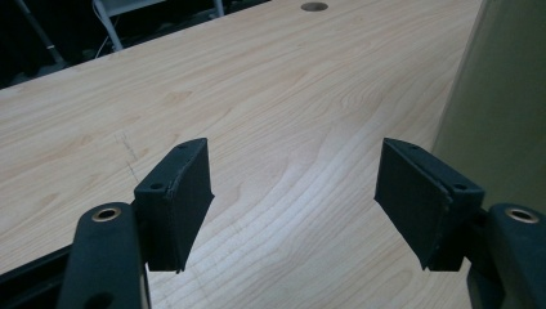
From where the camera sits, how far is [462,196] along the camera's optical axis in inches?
2.70

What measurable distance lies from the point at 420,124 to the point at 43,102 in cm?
43.5

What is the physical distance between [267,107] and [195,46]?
193 millimetres

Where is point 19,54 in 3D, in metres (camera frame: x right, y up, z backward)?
(-1.474, 0.582, -1.622)

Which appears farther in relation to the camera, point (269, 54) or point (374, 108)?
point (269, 54)

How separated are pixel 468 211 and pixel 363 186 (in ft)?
0.532

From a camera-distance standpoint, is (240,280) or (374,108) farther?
(374,108)

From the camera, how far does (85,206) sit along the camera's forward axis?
0.229m

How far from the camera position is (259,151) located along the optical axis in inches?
10.31

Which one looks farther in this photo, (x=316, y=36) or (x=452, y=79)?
(x=316, y=36)

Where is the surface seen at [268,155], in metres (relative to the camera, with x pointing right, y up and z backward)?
(-0.003, -0.001, -0.258)

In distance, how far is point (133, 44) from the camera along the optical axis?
189.4cm

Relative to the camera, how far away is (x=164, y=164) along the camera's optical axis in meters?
0.085

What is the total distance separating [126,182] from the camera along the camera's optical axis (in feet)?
0.804

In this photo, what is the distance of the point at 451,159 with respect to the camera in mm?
202

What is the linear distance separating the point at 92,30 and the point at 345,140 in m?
2.062

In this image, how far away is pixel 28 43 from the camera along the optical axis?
5.335 feet
